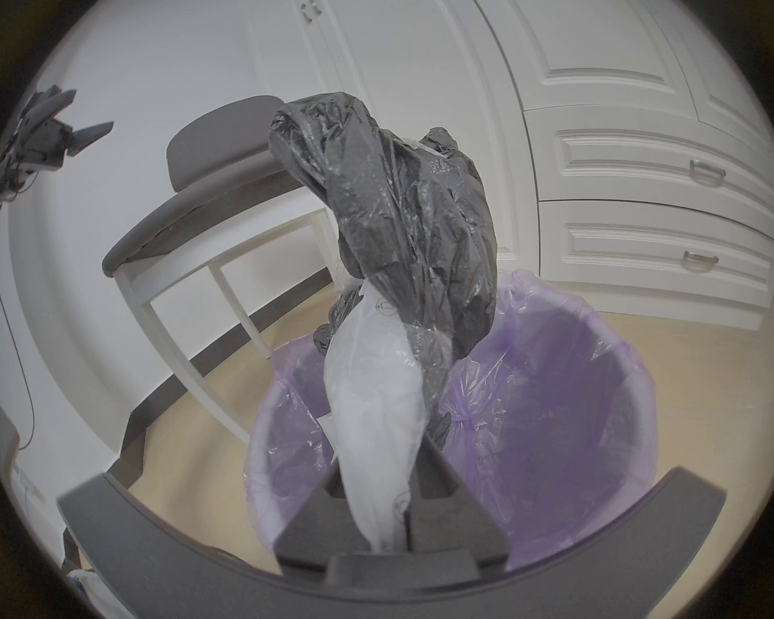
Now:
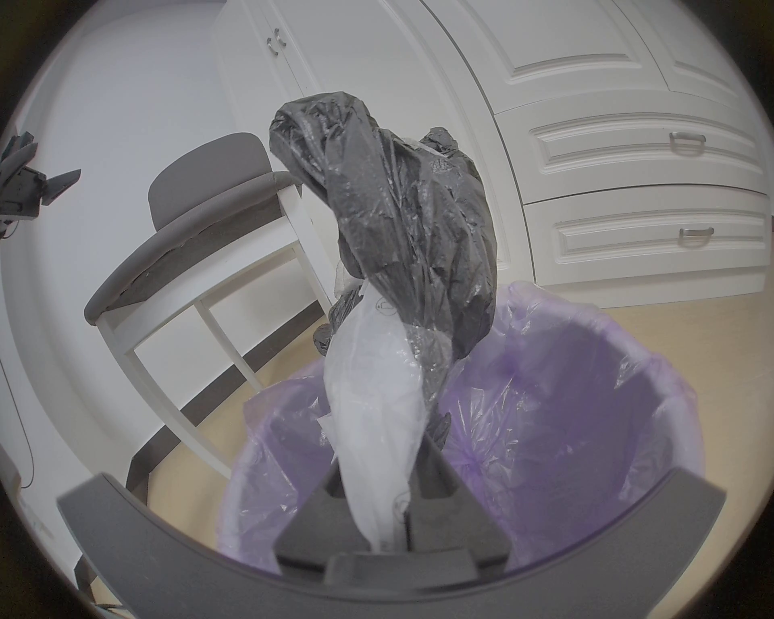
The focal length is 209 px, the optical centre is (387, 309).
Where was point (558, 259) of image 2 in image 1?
[565, 257]
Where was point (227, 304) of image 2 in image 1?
[238, 264]
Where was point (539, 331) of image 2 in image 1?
[534, 313]
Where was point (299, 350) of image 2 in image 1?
[304, 315]
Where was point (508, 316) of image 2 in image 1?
[509, 297]
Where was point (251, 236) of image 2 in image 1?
[281, 200]
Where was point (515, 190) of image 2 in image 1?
[533, 186]
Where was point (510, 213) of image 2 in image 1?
[526, 207]
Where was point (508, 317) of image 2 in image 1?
[508, 298]
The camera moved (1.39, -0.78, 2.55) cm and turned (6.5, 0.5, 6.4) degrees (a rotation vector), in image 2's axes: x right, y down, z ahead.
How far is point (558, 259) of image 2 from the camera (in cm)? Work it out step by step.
Match in image 1: (565, 257)
Lens distortion: too large to triangulate
Depth by eye ~ 35.6 cm
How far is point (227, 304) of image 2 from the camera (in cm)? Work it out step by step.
Match in image 1: (238, 264)
Lens distortion: too large to triangulate
Depth by eye ~ 75.5 cm
